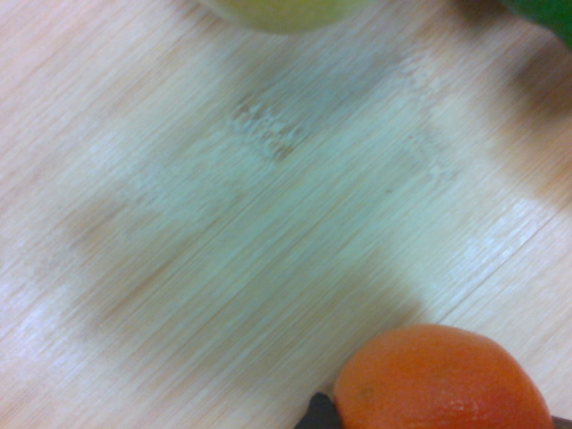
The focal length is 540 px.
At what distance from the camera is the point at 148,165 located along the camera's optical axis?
0.15 metres

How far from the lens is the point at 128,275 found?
157mm

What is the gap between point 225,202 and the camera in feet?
0.53

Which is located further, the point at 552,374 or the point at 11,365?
the point at 552,374

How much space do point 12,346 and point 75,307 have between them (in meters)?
0.02

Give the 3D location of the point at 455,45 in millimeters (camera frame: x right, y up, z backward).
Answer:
(52, 51, -170)

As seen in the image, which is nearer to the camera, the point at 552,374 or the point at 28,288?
the point at 28,288

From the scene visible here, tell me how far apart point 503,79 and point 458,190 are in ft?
0.12

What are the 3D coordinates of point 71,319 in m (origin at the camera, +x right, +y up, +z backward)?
(-0.061, -0.031, -0.155)

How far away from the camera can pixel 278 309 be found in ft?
0.55

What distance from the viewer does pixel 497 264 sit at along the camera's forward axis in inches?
7.06

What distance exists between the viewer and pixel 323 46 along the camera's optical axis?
0.530 feet

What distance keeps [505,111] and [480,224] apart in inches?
1.46

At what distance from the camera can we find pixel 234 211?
161mm

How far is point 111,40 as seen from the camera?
0.493 feet

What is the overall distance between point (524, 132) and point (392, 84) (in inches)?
1.86

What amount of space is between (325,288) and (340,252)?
0.01 m

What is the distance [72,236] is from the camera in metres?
0.15

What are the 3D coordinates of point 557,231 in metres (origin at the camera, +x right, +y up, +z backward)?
(0.090, -0.007, -0.183)

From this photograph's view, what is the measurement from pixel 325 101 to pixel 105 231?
0.245 ft
